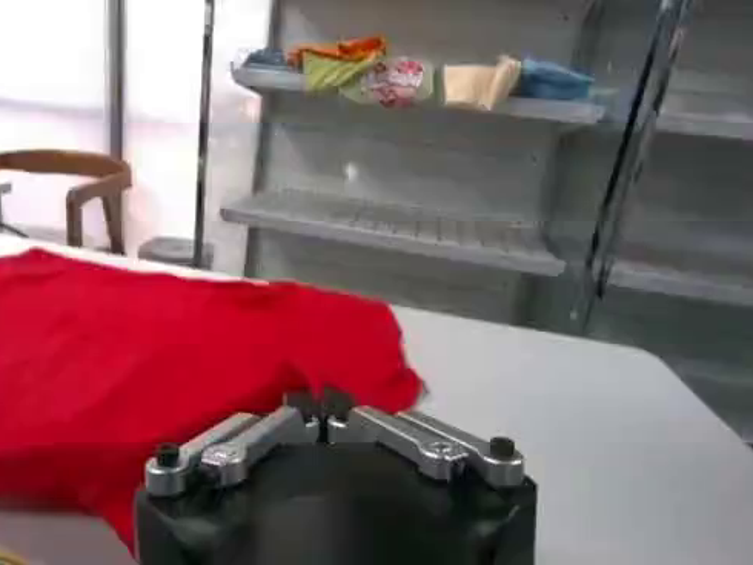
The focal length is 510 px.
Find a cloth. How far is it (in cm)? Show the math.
Location: (478, 85)
Endpoints: (445, 86), (517, 81)
Span in pixels = sqrt((517 - 445)^2 + (86 - 81)^2) = 72 px
Physical span ≈ 15.8 cm
Depth = focal length * physical span / span in pixels = 510 * 15.8 / 72 = 111.9 cm
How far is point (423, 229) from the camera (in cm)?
141.8
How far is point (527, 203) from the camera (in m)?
1.548
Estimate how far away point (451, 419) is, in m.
0.416
